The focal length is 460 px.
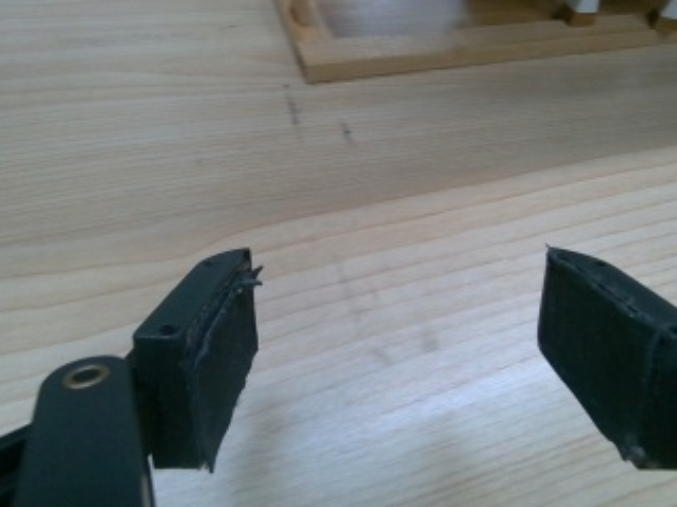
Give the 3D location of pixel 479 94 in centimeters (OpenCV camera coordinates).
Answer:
(6.8, -7.8, 22.0)

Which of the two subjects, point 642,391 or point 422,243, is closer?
point 642,391

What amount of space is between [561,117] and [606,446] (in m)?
0.15

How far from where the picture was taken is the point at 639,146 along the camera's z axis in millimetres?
206

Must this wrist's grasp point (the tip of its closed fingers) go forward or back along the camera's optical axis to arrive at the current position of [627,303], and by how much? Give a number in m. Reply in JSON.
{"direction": "back", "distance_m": 0.038}

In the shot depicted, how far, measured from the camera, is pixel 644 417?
0.228ft

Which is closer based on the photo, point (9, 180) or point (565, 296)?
point (565, 296)

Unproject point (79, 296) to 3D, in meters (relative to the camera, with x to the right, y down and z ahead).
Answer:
(-0.081, 0.014, 0.145)

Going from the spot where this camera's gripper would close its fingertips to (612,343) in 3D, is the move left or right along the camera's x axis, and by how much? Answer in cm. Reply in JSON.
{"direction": "right", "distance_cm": 3.3}

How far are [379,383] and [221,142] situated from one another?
117 mm

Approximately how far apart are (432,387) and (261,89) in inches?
5.96

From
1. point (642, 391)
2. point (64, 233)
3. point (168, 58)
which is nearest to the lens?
point (642, 391)

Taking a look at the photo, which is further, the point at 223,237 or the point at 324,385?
the point at 223,237

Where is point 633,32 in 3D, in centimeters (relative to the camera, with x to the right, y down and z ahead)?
(16.7, -12.5, 25.4)

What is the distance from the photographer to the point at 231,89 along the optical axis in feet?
0.69

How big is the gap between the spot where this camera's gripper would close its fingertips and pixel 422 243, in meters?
0.06

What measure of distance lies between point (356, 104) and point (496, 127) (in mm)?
64

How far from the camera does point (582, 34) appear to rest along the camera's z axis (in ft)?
0.81

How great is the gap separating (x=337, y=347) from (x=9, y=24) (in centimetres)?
23.1

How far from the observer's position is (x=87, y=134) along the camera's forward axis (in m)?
0.19

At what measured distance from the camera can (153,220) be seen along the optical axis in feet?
0.54

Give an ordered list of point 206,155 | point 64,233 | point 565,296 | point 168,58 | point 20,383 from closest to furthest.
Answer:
point 565,296, point 20,383, point 64,233, point 206,155, point 168,58

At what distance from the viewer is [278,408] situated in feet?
0.42

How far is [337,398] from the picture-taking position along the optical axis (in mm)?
132

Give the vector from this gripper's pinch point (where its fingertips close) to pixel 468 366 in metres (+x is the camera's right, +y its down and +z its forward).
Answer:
(0.027, 0.028, 0.028)

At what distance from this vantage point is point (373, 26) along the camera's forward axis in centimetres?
24.0

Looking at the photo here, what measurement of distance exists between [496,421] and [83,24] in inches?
10.18
